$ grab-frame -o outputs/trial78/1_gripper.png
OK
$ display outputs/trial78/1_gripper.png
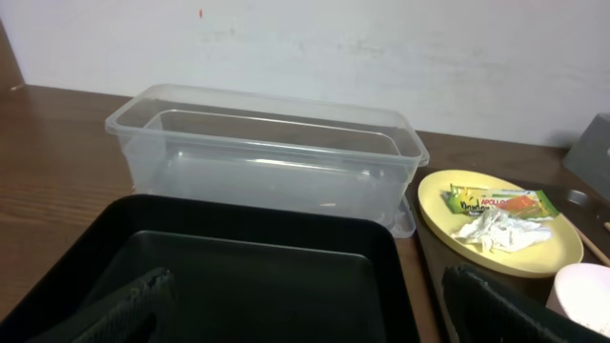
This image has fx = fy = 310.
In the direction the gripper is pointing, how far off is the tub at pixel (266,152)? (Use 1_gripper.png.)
19.6 cm
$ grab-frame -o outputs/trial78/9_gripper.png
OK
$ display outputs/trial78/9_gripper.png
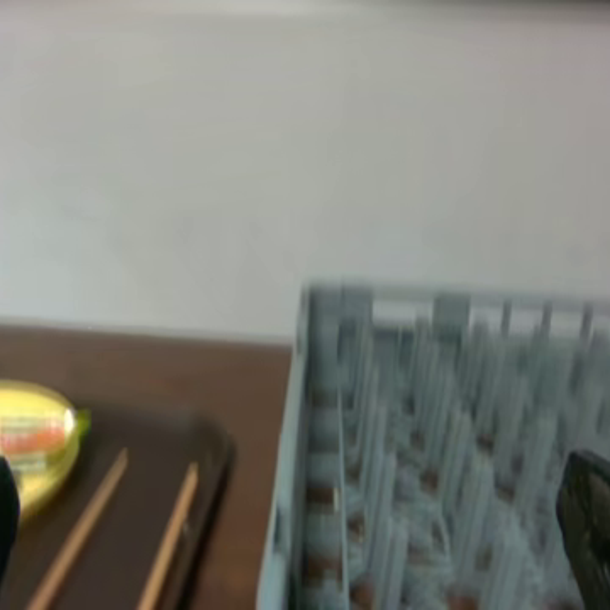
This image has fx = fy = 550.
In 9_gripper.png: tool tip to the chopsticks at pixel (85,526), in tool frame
left 12.7 cm, then down 21.3 cm, then forward 19.5 cm
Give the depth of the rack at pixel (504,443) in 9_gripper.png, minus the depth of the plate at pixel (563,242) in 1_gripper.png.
7.6 cm
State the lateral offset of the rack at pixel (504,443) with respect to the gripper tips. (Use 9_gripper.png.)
right 17.9 cm
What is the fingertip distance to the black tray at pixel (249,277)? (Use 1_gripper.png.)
20.7 cm
